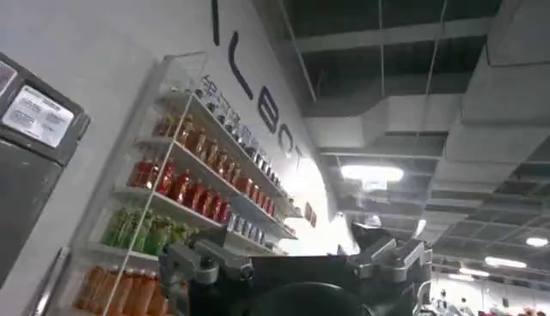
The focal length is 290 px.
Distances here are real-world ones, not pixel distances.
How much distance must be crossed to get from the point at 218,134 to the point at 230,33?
45.92 inches

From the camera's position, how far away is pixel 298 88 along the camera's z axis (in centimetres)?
456.9

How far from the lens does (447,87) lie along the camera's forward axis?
161.02 inches

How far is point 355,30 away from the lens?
136.87 inches

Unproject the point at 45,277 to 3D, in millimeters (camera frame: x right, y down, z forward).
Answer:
(-1121, 548, 1353)

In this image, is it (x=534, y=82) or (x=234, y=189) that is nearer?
(x=234, y=189)

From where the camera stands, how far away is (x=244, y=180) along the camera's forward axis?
2525mm

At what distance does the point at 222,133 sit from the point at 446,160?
14.527ft

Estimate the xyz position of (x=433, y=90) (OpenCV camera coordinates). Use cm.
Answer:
(227.8, -107.2, 415.0)

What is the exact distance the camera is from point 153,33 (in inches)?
73.77

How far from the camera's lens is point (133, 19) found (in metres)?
1.732

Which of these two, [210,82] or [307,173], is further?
[307,173]

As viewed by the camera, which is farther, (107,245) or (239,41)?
(239,41)

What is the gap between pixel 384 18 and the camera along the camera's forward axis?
3408 millimetres

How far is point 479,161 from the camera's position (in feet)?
15.716

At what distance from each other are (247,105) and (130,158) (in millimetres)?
1607

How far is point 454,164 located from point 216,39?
15.110 ft

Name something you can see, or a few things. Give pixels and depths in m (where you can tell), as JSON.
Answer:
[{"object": "shelves", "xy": [198, 172], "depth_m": 1.943}, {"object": "ceiling lamp", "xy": [374, 174]}]
